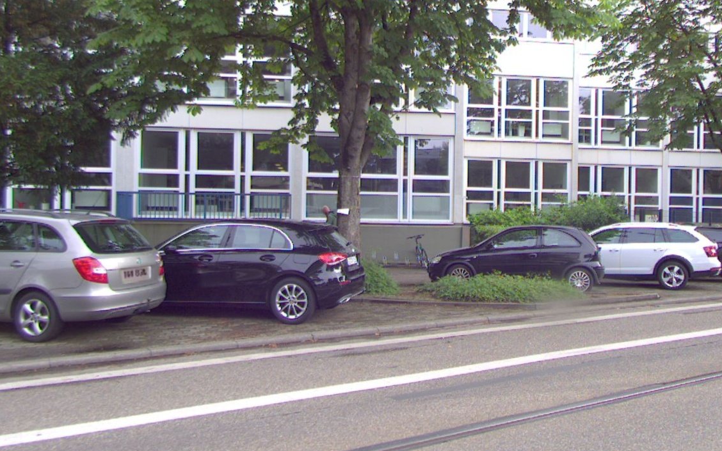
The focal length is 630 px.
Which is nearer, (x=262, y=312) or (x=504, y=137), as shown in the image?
(x=262, y=312)

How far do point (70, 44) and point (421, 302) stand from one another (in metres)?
8.19

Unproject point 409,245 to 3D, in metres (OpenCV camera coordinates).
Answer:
(1.60, 0.61, 20.45)

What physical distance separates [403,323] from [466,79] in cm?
788

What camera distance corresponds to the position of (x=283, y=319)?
8898mm

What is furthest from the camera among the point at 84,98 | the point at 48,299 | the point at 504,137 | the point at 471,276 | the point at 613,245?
the point at 504,137

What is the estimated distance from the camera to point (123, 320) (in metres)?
8.90

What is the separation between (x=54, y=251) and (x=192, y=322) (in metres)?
1.98

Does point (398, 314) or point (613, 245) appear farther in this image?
point (613, 245)

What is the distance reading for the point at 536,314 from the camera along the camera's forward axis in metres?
9.94

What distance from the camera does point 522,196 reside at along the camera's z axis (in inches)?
1148

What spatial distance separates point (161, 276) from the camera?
8.86 metres

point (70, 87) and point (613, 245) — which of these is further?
point (613, 245)

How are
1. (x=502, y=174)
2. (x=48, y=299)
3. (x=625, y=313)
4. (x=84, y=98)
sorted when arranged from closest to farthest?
(x=48, y=299), (x=625, y=313), (x=84, y=98), (x=502, y=174)

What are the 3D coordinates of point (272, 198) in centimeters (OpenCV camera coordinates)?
(-298, -88, 2163)

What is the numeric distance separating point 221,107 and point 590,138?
62.5ft

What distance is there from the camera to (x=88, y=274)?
7.55m

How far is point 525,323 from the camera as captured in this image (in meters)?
8.86

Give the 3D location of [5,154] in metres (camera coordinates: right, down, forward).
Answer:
(-6.68, -1.29, 12.24)

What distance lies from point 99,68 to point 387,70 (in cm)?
593

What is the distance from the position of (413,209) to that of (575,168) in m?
18.1

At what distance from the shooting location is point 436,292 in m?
11.2

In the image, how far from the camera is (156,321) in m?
8.72
